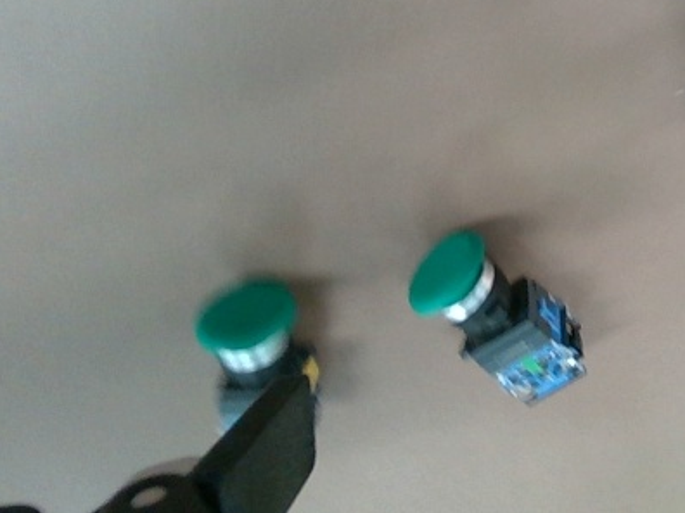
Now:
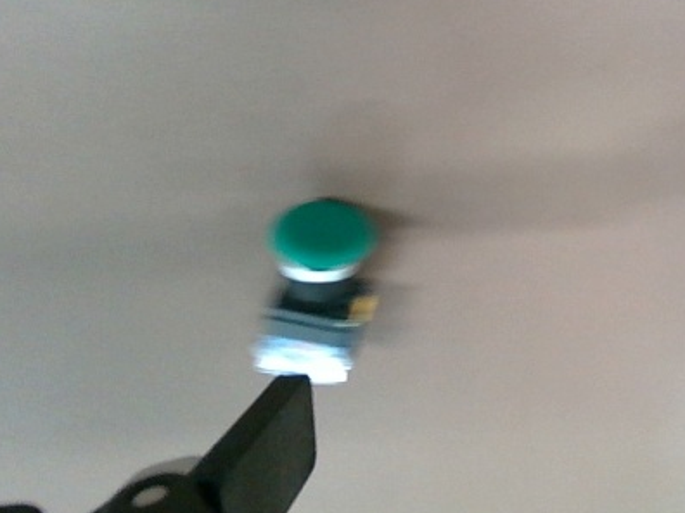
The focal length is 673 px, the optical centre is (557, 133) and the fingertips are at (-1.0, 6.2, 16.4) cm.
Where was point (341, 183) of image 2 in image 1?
[258, 261]
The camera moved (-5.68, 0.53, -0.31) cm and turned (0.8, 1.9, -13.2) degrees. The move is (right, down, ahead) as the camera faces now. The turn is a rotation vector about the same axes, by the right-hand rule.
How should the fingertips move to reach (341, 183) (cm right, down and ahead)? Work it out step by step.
Match in image 1: (258, 261)
Lens distortion: small
Corrected for the turn = (258, 261) rotated by (-0.8, -1.9, 13.2) degrees = (207, 197)
Parallax in x = 207 - 341 = -134 px
Pixels from centre = 207 - 557 = -350 px
Depth = (focal length * move right - pixels from centre * move ahead) / parallax = (673 * (-5.68) - (-350) * (-0.31)) / (-134) = (-3822.64 - 108.5) / (-134) = -3931.14 / (-134) = 29.3 cm
Right of the camera = (x - centre x) * depth / focal length = (341 - 557) * 29.3 / 673 = -9.4 cm
Down from the camera = (y - centre y) * depth / focal length = (183 - 133) * 29.3 / 673 = 2.2 cm
From the fingertips = (right, down, depth) - fingertips = (-9.4, 2.2, 29.3) - (-1.0, 6.2, 16.4) = (-8.4, -4.0, 12.9) cm
Is that point where the fingertips would close? no
